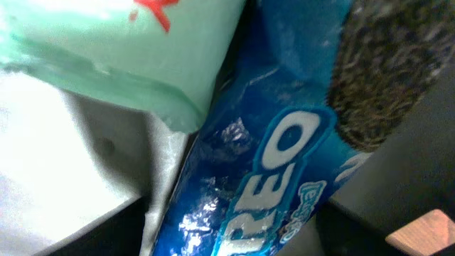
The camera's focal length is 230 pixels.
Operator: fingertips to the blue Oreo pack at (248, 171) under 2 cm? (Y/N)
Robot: N
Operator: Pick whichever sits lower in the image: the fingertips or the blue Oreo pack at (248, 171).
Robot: the fingertips
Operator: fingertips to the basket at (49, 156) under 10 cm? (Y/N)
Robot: Y
